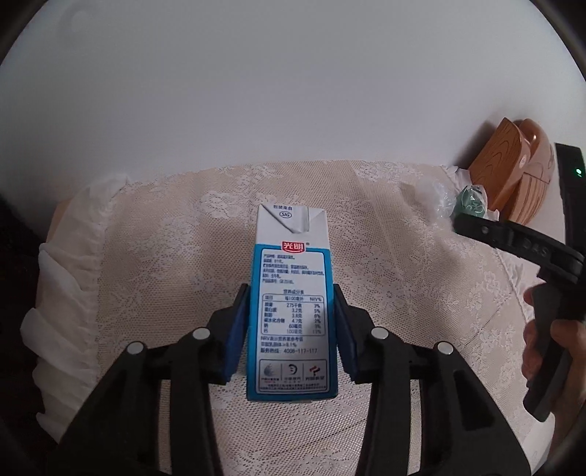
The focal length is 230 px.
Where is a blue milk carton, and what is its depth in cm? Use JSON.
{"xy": [292, 364], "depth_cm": 8.6}
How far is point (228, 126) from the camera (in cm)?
21.3
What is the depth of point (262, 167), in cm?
26.1
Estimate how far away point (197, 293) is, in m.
0.17
